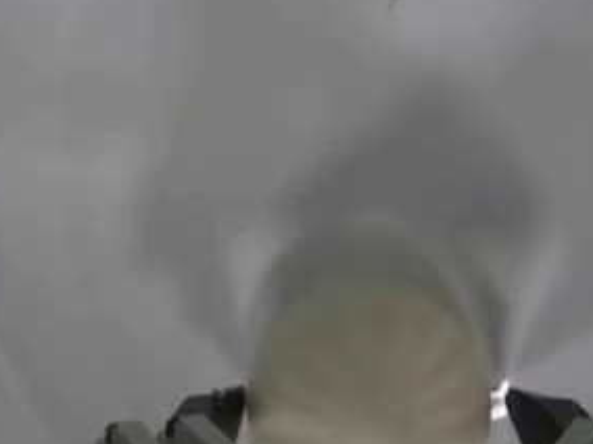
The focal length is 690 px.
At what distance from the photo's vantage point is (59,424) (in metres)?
0.241

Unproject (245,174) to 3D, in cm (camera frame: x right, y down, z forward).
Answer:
(-1.8, -1.7, 24.7)

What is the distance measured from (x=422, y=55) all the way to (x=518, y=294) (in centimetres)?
9.3

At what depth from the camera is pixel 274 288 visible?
247 mm

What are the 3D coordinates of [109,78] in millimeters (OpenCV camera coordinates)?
(-65, -50, 244)

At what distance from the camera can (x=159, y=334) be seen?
24.8 cm

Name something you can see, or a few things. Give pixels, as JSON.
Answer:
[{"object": "bun", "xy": [370, 365]}]

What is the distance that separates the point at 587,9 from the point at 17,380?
0.238 m

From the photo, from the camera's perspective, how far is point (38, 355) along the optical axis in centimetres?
24.2

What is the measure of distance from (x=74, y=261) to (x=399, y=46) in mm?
137

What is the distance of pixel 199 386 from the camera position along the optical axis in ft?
0.817

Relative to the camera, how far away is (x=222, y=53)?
0.807 ft

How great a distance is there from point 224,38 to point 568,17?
4.82 inches

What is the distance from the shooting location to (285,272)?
24.7 cm

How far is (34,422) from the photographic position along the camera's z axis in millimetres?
255
